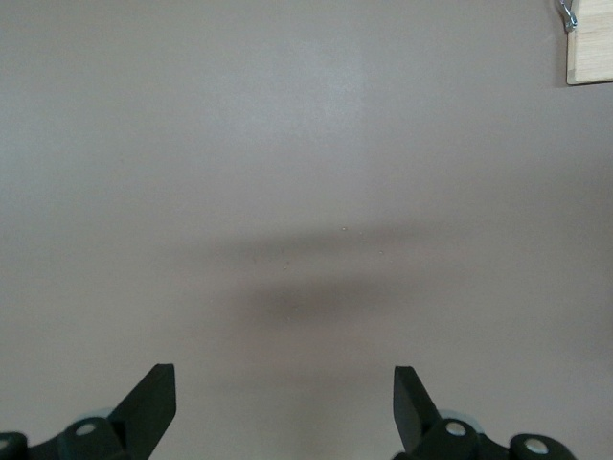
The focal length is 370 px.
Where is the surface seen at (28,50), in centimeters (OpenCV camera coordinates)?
(-34.7, -22.7, 45.6)

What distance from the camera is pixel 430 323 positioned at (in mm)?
520

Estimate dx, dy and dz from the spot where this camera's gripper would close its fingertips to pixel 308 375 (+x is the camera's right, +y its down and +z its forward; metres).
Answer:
(0.009, 0.143, 0.374)

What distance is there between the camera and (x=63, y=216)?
1.630 feet

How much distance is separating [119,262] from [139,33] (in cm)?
29.6

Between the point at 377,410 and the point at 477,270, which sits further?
the point at 377,410

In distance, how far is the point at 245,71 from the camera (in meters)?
0.46

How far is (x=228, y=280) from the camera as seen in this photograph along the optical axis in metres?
0.51

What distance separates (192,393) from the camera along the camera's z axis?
547 millimetres

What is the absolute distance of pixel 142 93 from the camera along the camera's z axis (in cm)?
46.4

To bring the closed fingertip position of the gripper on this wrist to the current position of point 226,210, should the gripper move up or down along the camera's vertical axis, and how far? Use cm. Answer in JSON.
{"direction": "up", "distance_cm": 9.4}

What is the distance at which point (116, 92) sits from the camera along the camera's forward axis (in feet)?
1.52

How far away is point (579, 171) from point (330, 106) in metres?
0.33

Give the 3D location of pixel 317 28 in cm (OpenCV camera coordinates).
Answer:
(1.0, -24.9, 44.7)

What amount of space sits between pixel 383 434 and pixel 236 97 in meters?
0.52

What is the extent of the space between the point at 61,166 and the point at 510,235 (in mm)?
601

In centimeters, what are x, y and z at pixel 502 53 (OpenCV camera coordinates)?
(23.5, -22.1, 44.9)

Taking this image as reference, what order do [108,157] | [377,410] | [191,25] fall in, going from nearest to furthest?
[191,25], [108,157], [377,410]

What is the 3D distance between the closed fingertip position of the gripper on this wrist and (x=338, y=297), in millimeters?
355

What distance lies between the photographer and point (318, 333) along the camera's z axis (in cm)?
52.5

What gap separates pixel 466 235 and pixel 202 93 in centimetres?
38.9

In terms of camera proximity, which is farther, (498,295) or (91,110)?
(498,295)

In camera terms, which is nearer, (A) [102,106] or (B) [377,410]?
(A) [102,106]

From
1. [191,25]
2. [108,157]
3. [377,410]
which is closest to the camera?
[191,25]

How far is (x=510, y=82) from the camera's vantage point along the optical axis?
456 mm

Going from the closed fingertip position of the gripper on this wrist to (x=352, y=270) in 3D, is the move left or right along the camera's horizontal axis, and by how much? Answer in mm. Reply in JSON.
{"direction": "right", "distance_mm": 69}

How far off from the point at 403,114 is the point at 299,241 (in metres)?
0.21
